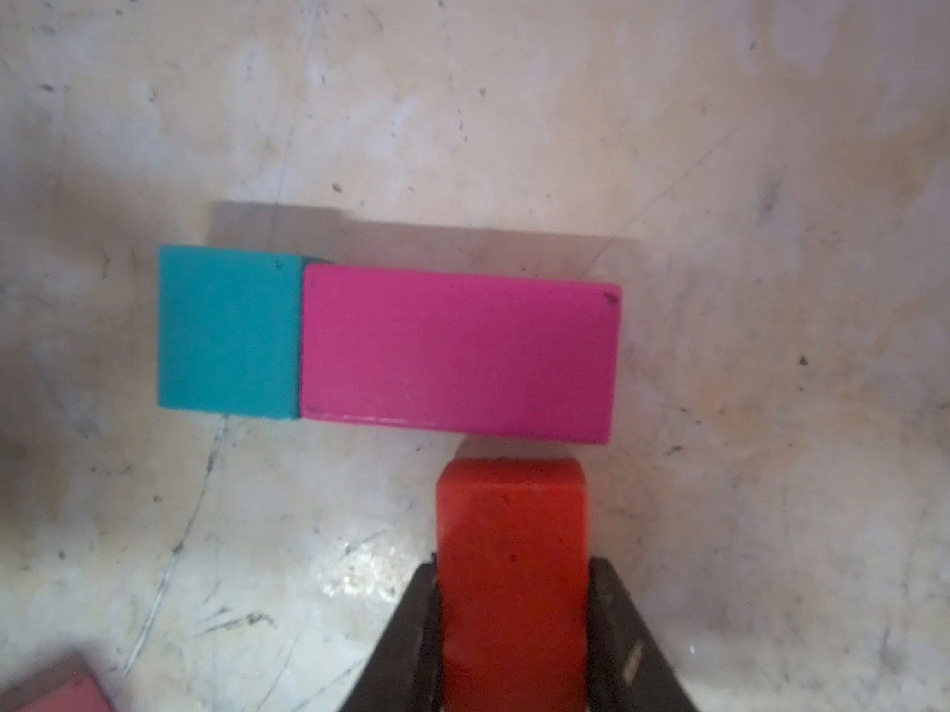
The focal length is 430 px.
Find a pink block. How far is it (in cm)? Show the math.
Position in the image: (464, 353)
Edge pixels: (302, 343), (615, 364)
Span in pixels = √((615 - 302)² + (364 - 343)²) = 314 px
True span ≈ 5.9 cm
Depth = focal length · true span / span in pixels = 430 · 5.9 / 314 = 8.1 cm
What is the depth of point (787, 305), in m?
0.092
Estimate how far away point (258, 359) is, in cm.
8.4
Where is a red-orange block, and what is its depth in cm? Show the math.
Position in the image: (512, 506)
Edge pixels: (442, 602), (586, 602)
Span in pixels = 586 - 442 = 144 px
True span ≈ 2.8 cm
Depth = focal length · true span / span in pixels = 430 · 2.8 / 144 = 8.4 cm
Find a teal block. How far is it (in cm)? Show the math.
Position in the image: (228, 294)
Edge pixels: (159, 328), (300, 336)
Span in pixels = √((300 - 159)² + (336 - 328)²) = 141 px
True span ≈ 2.8 cm
Depth = focal length · true span / span in pixels = 430 · 2.8 / 141 = 8.5 cm
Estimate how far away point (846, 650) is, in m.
0.097
